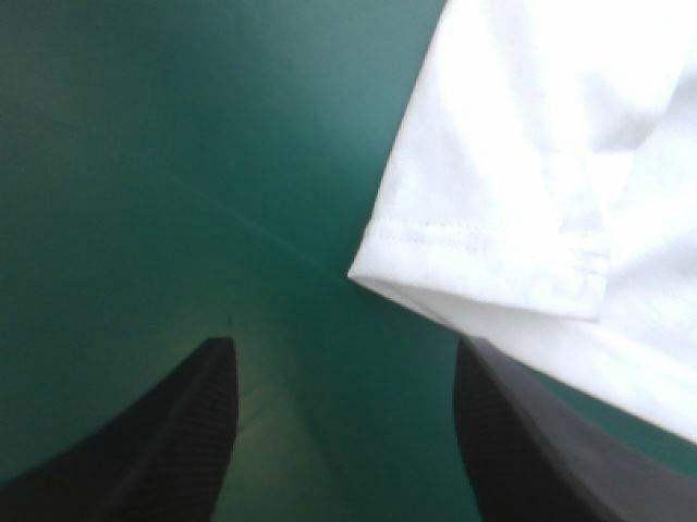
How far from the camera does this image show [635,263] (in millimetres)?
182

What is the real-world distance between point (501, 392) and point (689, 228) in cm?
12.6

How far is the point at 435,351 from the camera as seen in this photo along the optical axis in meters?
0.19

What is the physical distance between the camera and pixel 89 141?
195 millimetres

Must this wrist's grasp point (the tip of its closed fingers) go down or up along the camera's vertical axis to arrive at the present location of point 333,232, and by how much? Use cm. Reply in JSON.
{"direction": "up", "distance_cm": 3.2}

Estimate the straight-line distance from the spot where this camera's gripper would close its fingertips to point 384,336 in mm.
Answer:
74

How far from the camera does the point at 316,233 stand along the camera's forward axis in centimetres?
19.1

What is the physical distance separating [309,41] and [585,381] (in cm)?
15.0

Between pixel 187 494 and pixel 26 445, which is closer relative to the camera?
pixel 187 494

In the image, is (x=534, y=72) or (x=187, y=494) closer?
(x=187, y=494)

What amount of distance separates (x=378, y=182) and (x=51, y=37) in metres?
0.13

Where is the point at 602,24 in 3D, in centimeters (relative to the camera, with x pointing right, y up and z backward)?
(8.3, 6.7, -17.4)

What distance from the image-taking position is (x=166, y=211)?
7.69 inches

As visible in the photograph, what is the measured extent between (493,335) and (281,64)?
0.12 metres

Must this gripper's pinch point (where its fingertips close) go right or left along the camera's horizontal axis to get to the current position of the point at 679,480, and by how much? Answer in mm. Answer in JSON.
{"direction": "right", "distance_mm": 40}

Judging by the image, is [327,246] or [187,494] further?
[327,246]

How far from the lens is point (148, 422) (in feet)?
0.27

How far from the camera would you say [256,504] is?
20.4 cm

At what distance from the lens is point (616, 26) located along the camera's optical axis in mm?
173

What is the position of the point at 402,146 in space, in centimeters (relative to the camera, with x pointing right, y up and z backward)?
(2.0, 3.0, -18.3)

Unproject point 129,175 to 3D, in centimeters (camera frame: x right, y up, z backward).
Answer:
(-7.7, 2.1, -19.5)

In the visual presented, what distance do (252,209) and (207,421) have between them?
10.5 cm

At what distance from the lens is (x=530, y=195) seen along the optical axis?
17.9 cm

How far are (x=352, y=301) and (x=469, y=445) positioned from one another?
0.09 m

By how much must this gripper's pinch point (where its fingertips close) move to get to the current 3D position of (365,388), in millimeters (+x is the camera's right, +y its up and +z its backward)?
(6, -25, -75)
